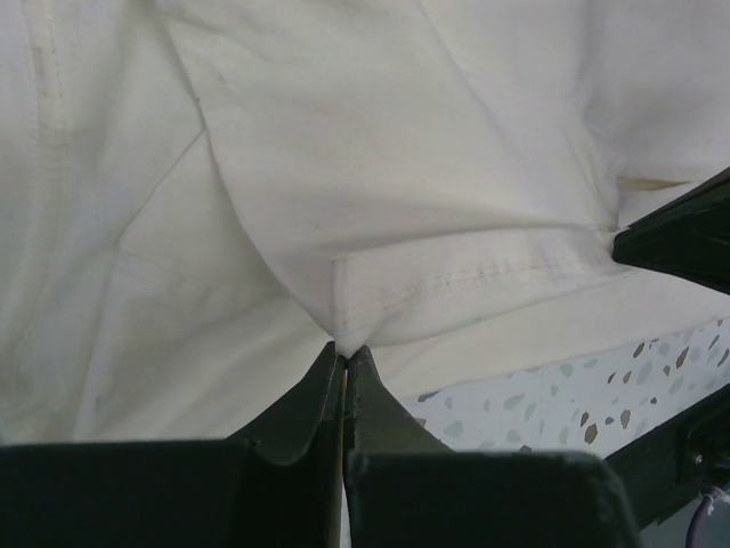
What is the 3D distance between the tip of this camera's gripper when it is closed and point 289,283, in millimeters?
44

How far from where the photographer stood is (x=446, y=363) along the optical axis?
24.7 centimetres

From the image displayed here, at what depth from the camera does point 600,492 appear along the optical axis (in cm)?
3.1

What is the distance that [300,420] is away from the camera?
83mm

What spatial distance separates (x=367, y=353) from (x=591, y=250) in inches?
6.15

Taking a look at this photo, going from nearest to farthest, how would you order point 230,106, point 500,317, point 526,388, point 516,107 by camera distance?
point 230,106 → point 516,107 → point 500,317 → point 526,388

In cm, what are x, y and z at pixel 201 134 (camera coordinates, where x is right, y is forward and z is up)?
(-6.3, 16.3, 5.3)

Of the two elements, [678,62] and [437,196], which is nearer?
[437,196]

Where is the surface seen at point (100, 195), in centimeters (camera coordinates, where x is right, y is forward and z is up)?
(-9.5, 15.4, 2.9)

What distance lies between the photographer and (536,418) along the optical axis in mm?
305

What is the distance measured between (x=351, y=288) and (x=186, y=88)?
9.3 centimetres

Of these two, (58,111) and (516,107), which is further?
(516,107)

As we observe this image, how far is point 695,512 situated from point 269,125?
0.570 meters

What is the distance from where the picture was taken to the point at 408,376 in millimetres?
238

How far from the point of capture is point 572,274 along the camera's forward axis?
22.5 centimetres

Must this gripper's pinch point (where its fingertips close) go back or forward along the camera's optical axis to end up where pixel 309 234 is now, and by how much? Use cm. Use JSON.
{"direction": "forward", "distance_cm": 3.6}

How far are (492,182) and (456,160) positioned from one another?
23mm

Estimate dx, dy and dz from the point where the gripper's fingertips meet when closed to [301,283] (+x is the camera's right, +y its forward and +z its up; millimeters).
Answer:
(-20, 26, 22)

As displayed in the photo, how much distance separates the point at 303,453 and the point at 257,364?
0.452 ft

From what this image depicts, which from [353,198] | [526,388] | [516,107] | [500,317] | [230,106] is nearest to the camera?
[230,106]

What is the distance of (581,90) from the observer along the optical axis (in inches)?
9.24

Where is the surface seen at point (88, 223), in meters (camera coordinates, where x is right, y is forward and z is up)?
(-0.099, 0.154, 0.019)

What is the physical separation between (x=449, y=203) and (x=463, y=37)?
0.073m

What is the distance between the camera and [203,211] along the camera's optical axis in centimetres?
16.9

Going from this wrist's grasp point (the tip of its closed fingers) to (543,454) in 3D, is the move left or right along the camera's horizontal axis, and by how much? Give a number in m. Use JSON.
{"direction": "right", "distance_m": 0.021}

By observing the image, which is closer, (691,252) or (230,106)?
(230,106)

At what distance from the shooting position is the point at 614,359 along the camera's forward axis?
32.6 cm
